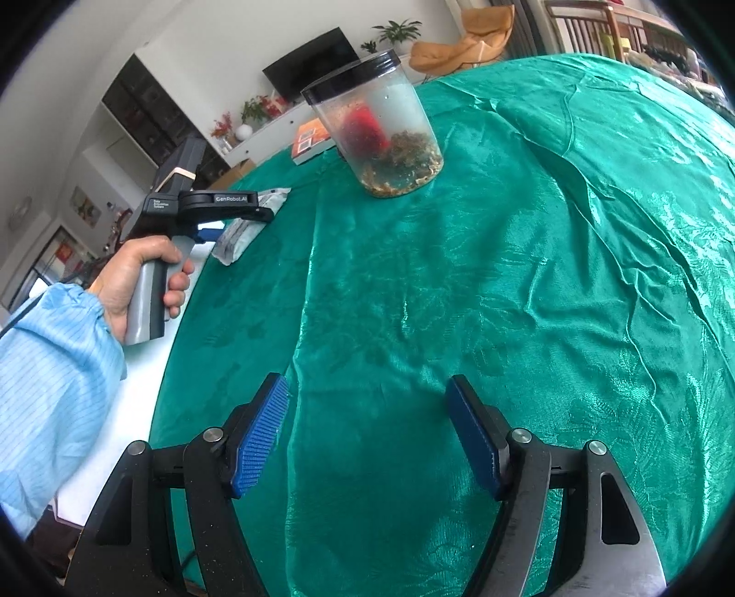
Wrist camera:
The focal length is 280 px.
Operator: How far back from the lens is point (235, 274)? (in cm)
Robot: Approximately 30 cm.
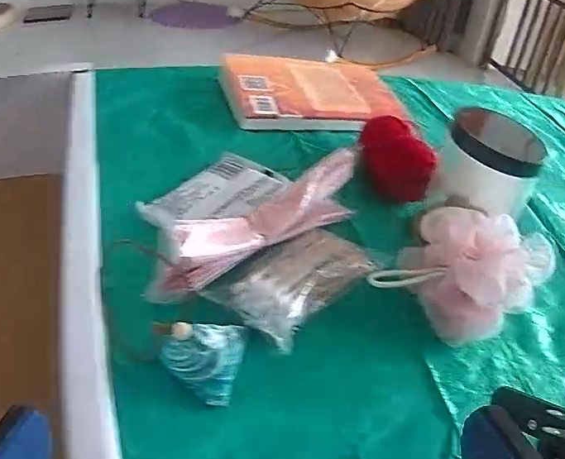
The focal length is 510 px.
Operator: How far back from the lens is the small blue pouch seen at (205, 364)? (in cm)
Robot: Approximately 27 cm.
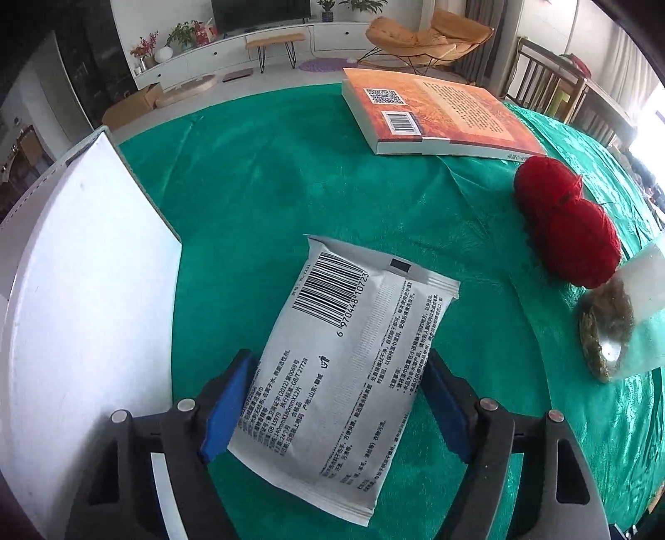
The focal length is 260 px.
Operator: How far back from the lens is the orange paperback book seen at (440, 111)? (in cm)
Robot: Approximately 18 cm.
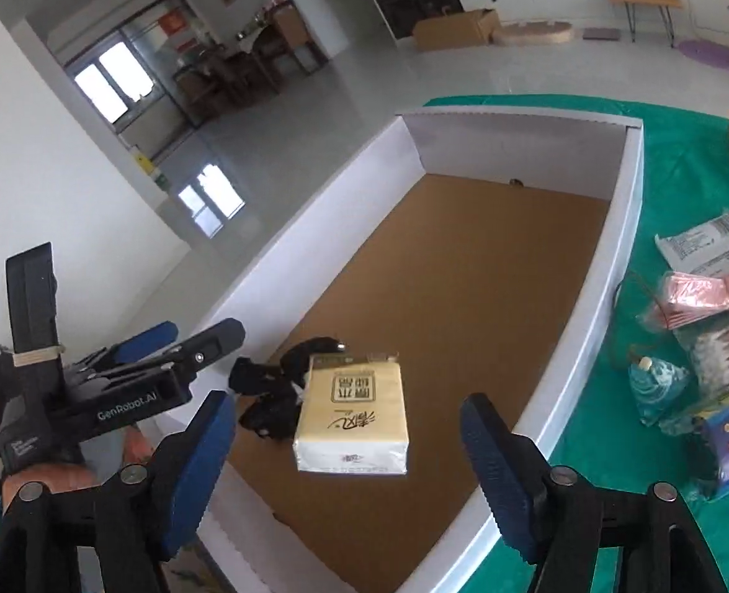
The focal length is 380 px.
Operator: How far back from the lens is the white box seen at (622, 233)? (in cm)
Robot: Approximately 21 cm.
